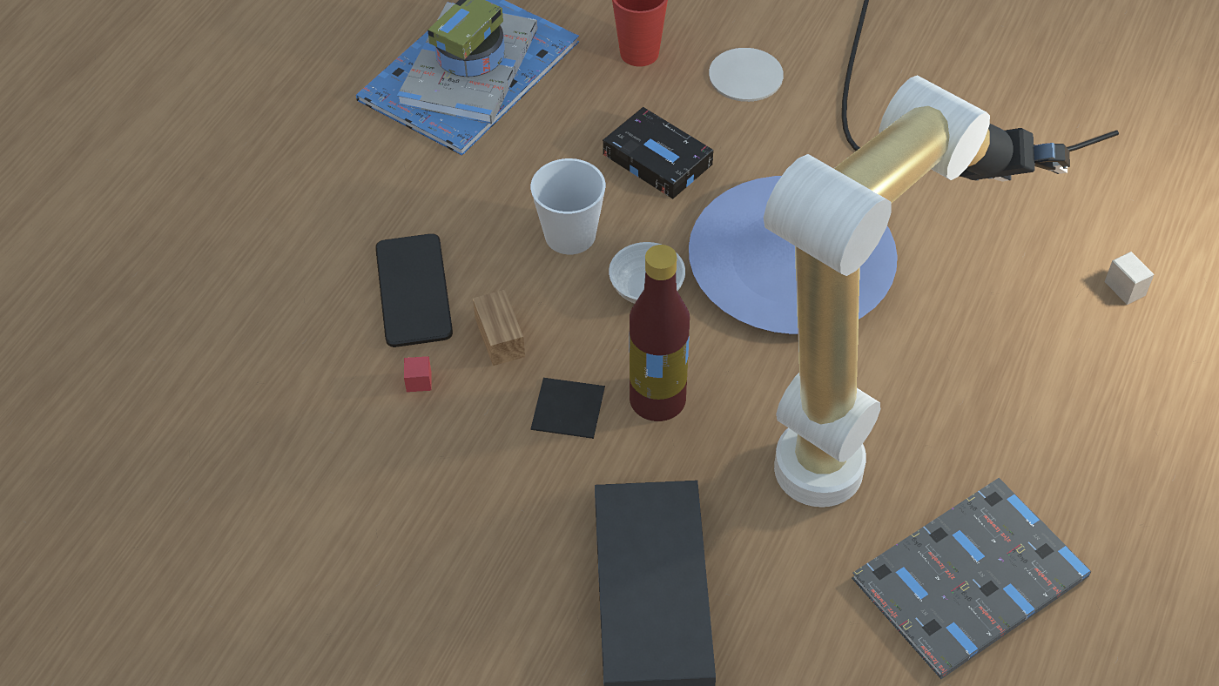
[request] how wide the phone is?
[reply] ~0.07 meters
[request] Tell me how long the box located at (657, 152) is, end to end.
[reply] ~0.11 meters
[request] If I'm looking through this camera, how far away is the phone?
[reply] ~1.81 meters
[request] Say the depth of the box located at (657, 152).
[reply] ~1.90 meters
